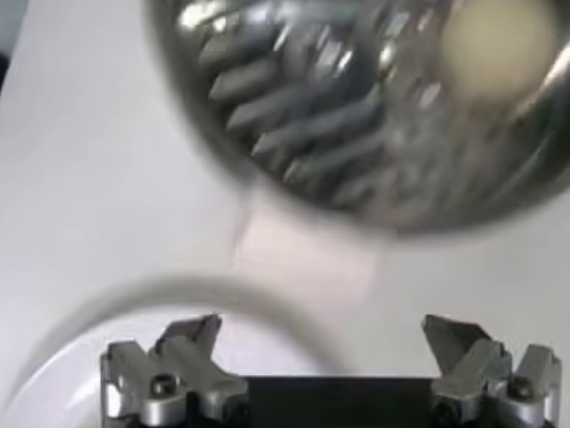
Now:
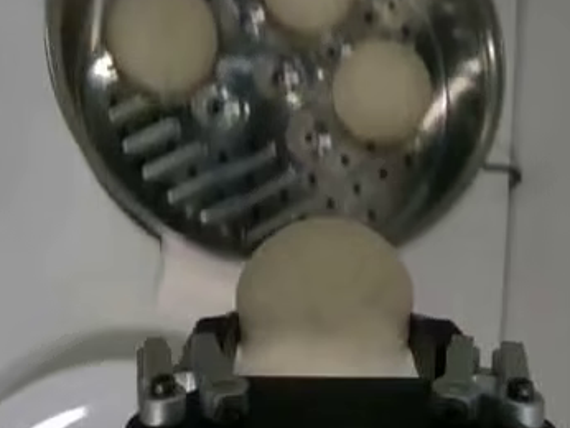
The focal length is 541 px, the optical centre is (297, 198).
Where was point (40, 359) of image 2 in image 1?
[117, 297]
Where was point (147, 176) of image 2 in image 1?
[231, 124]
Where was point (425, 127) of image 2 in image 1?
[543, 88]
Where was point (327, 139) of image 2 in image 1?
[430, 94]
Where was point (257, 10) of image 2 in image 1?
out of view
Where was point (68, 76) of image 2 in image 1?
[160, 7]
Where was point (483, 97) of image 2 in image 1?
out of view
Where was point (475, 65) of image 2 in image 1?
out of view
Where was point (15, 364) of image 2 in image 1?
[94, 300]
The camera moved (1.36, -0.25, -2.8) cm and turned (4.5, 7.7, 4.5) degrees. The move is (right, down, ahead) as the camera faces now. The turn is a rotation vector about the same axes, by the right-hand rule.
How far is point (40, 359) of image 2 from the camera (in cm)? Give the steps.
Same point in image 1: (117, 297)
Lens distortion: small
Without the rotation = (117, 297) rotated by (-4.5, -7.7, -4.5) degrees = (38, 367)
Disparity in y = 367 − 359 = 8 px, too small to triangulate
Depth ≈ 46.8 cm
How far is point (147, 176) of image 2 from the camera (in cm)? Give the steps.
Same point in image 1: (231, 124)
Lens distortion: small
Without the rotation = (231, 124) rotated by (-4.5, -7.7, -4.5) degrees = (152, 174)
Disparity in x = 152 − 147 = 5 px, too small to triangulate
Depth ≈ 37.2 cm
